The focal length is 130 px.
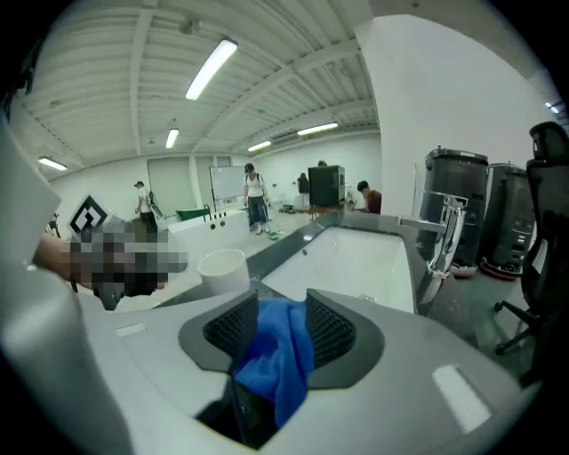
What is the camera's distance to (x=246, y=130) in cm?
366.0

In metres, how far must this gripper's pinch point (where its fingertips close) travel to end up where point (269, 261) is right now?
0.253

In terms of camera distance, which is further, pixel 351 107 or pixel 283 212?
pixel 283 212

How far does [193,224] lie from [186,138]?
123.92 inches

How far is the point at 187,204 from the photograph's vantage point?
4445mm

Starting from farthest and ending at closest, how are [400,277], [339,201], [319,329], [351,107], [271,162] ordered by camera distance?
[271,162] → [351,107] → [339,201] → [400,277] → [319,329]

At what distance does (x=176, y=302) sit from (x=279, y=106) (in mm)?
3883

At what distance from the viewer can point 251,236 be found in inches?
120.41

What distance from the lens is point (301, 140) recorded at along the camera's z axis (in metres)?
4.384

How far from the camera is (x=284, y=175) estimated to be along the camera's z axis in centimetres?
523.4

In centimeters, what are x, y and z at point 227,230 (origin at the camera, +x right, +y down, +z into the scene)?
(-113.3, 8.0, 255.7)

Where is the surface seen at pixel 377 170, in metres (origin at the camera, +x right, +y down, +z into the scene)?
(2.894, -1.755, 3.514)

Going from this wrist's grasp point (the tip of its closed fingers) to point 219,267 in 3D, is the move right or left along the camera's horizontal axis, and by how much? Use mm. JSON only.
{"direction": "left", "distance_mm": 111}

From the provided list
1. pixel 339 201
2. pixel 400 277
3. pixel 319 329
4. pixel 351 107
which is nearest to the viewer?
pixel 319 329

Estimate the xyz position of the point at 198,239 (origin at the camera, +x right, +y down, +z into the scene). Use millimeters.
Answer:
(-1530, 231, 2172)

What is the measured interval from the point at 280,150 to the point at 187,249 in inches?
182.81

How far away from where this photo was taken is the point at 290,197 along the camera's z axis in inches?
209.90

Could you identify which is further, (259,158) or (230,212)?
(259,158)

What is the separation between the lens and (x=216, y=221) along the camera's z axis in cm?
238.0

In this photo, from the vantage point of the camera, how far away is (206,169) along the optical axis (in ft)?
15.275

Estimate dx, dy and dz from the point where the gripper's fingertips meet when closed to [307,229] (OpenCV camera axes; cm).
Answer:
(10.2, -4.0, 44.2)

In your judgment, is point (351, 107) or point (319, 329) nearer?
point (319, 329)

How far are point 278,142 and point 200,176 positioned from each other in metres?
3.299

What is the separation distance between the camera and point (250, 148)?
4.670m

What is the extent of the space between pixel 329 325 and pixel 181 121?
4.263m

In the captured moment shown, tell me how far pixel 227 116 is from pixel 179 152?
2890 mm

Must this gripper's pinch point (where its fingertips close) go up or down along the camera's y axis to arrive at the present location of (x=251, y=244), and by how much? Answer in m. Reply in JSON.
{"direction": "down", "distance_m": 0.320}
